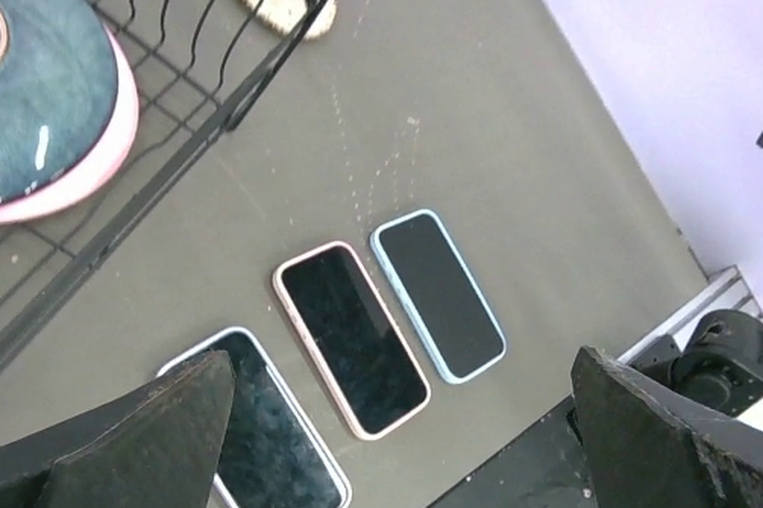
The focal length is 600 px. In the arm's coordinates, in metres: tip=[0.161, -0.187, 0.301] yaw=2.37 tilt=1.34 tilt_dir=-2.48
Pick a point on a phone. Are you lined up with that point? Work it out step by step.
Phone: pixel (376, 382)
Spot straight below the gripper: (183, 484)
Offset right in the image ~ 0.133 m
Offset up in the image ~ 0.083 m
Image right, in the arm's axes = (cos(yaw), sin(yaw)) = (cos(2.37), sin(2.37)) = (-0.717, 0.697)
Image up, in the arm's axes = (-sin(yaw), cos(yaw)) = (-0.697, -0.717)
Move = offset right * image right + offset up * image up = 0.133 * (-0.717, 0.697) + 0.083 * (-0.697, -0.717) = (-0.153, 0.033) m
New position = tip + move = (0.161, -0.187) + (-0.153, 0.033) = (0.008, -0.154) m
Distance to move = sqrt((-0.153)**2 + 0.033**2) = 0.157 m
Lined up (within 0.02 m)? 0.157 >= 0.02, so no
